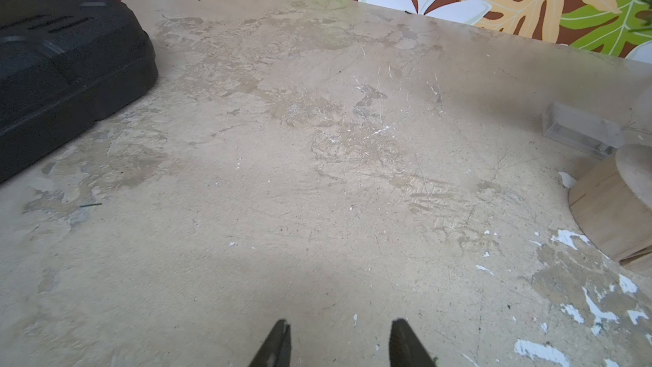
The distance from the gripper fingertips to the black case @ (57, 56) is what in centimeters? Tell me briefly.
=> Something like 25.5cm.
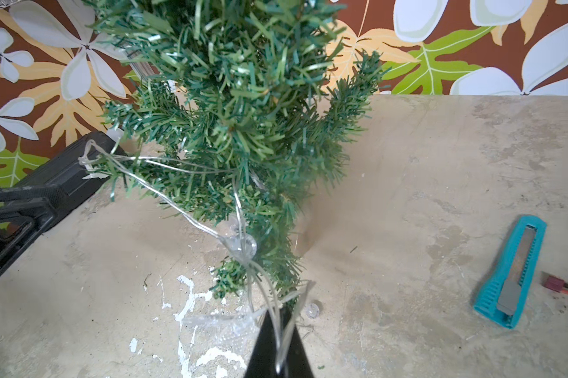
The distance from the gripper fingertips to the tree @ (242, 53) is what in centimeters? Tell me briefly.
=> Something like 11.4cm.
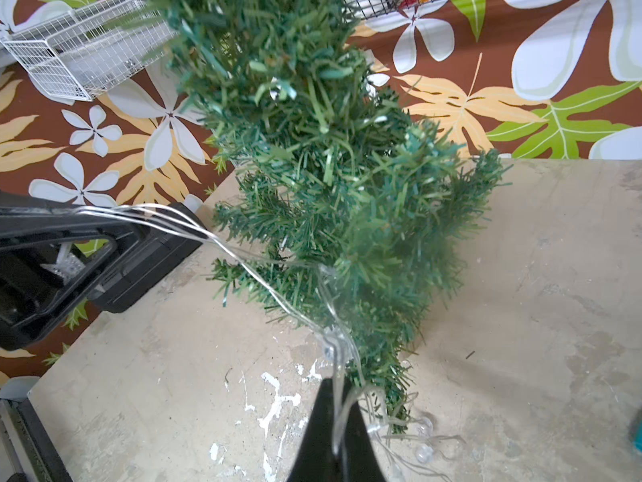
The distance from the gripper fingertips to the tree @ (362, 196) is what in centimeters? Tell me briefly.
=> Something like 8.5cm.
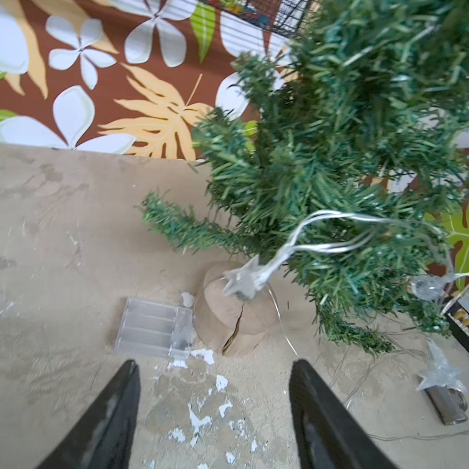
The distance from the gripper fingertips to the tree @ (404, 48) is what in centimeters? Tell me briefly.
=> Something like 16.7cm.
